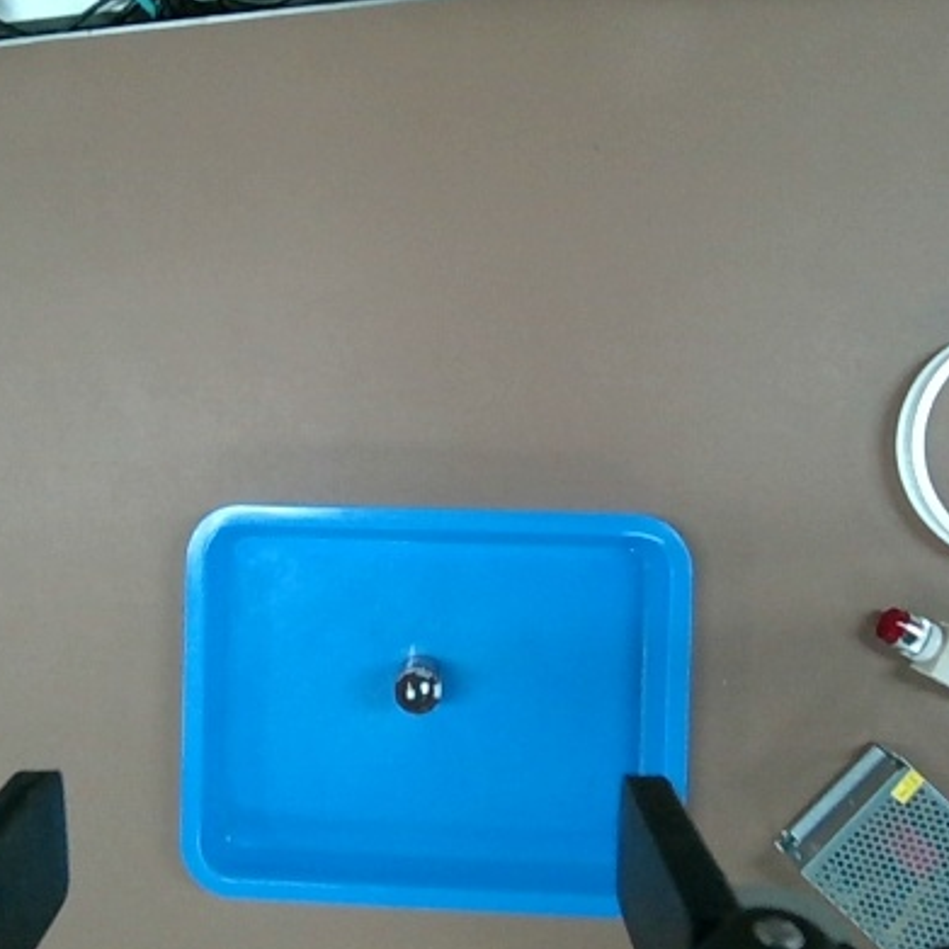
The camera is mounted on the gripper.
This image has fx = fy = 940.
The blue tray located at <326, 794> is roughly 0.333m across.
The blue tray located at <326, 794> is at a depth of 0.651m.
